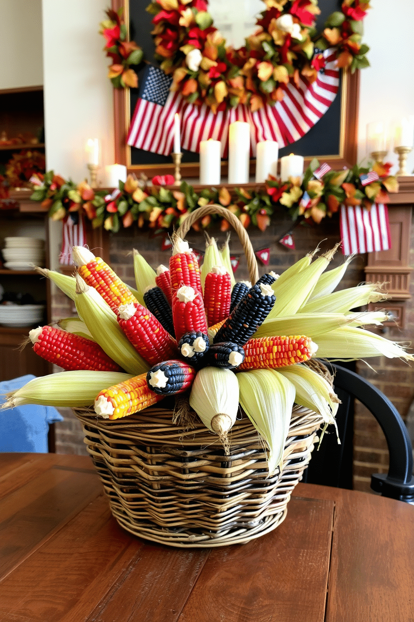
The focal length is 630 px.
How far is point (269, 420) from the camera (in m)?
0.768
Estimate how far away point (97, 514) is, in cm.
99.4
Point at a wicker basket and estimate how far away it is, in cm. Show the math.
Pixel: (195, 466)
Edge pixels: (168, 544), (248, 238)
Apparent size = sqrt((248 - 168)**2 + (544 - 238)**2) = 316 px
Real size ~ 43.0 cm
Distance = focal length * real size / apparent size = 630 * 43.0 / 316 = 85.7 cm
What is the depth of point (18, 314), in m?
3.372
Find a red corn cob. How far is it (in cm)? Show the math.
Pixel: (70, 350)
Edge pixels: (29, 335), (119, 368)
Apparent size = sqrt((119 - 29)**2 + (368 - 335)**2) = 96 px
Real size ~ 13.7 cm
Distance = focal length * real size / apparent size = 630 * 13.7 / 96 = 89.9 cm
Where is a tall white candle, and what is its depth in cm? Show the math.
Pixel: (239, 152)
Edge pixels: (238, 183), (239, 121)
Apparent size = sqrt((239 - 238)**2 + (183 - 121)**2) = 62 px
Real size ~ 25.6 cm
Distance = focal length * real size / apparent size = 630 * 25.6 / 62 = 260.1 cm
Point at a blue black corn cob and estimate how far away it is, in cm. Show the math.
Pixel: (247, 316)
Edge pixels: (220, 342), (271, 288)
Apparent size = sqrt((271 - 220)**2 + (342 - 288)**2) = 74 px
Real size ~ 10.1 cm
Distance = focal length * real size / apparent size = 630 * 10.1 / 74 = 86.0 cm
